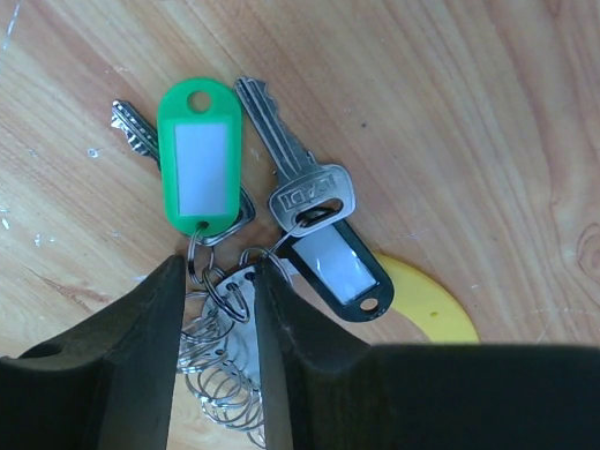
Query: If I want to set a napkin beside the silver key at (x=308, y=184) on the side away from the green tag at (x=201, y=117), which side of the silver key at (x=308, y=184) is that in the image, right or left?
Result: right
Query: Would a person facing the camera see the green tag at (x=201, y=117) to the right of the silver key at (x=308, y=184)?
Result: yes
